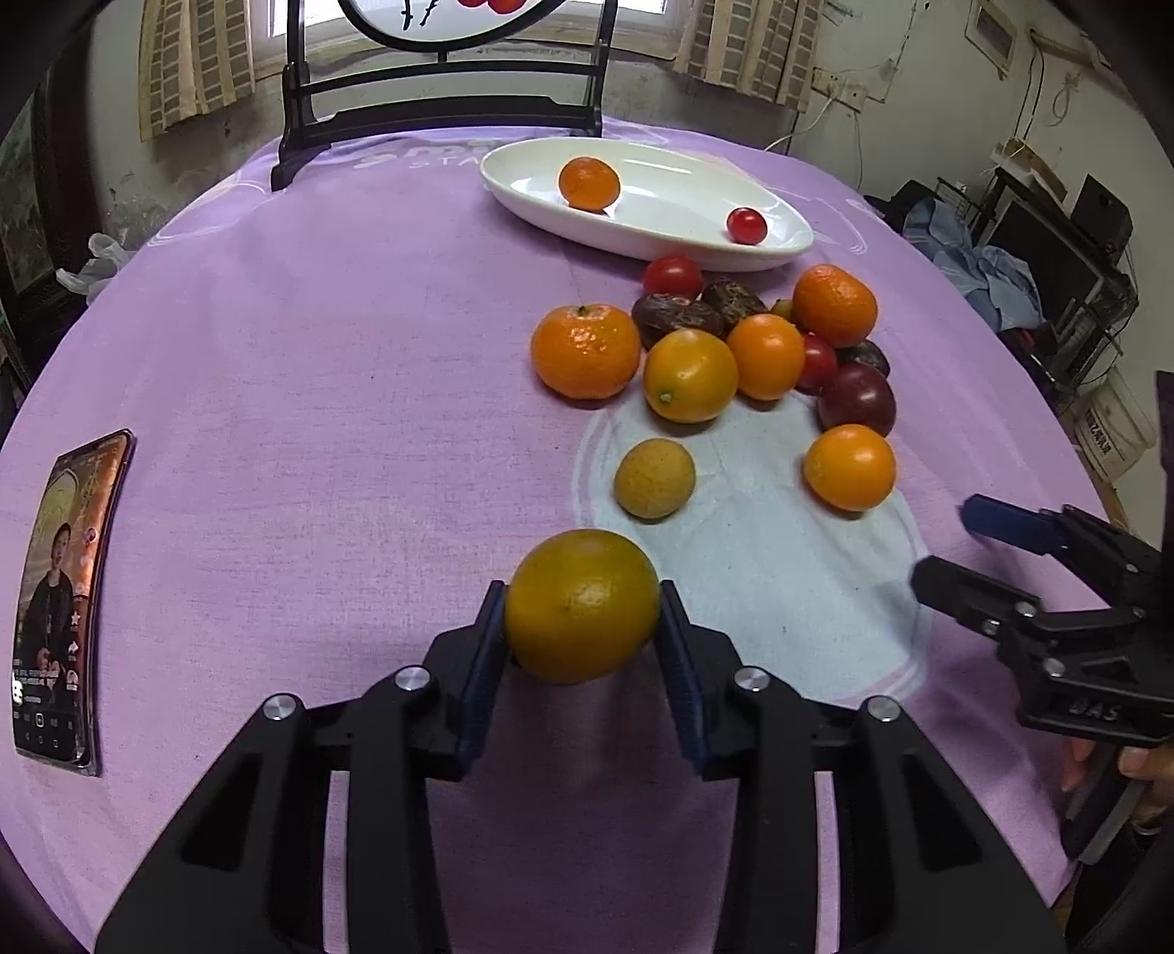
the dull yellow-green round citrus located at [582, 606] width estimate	36 mm
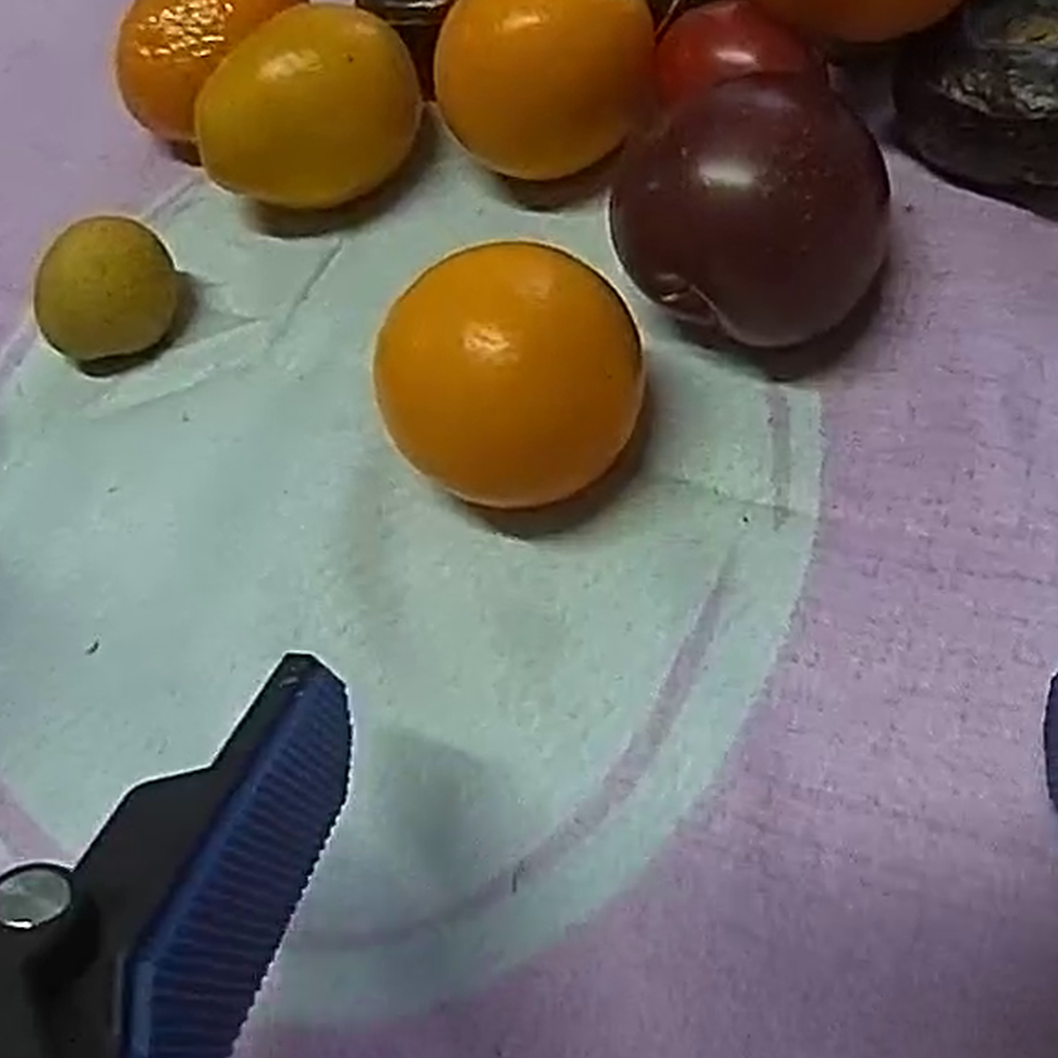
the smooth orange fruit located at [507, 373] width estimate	35 mm
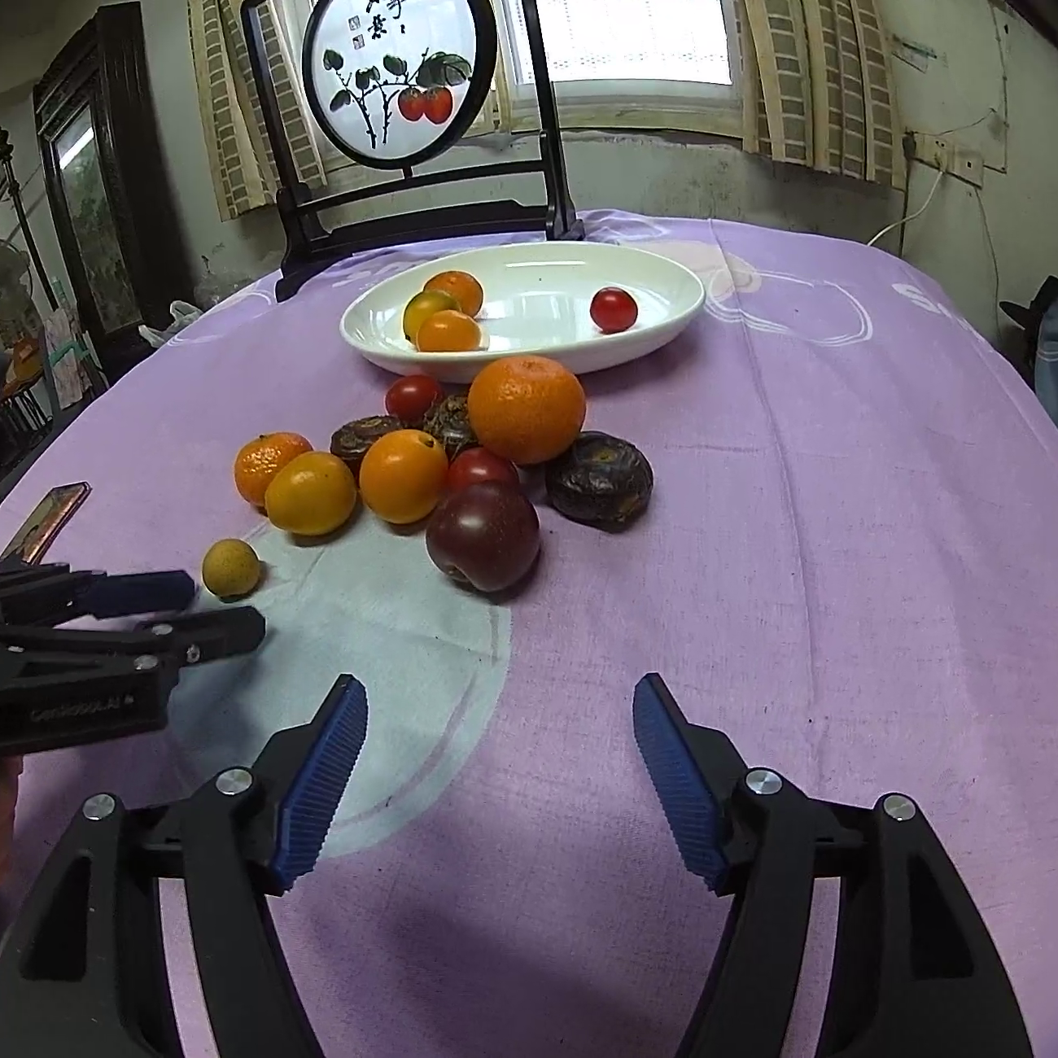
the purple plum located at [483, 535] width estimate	40 mm
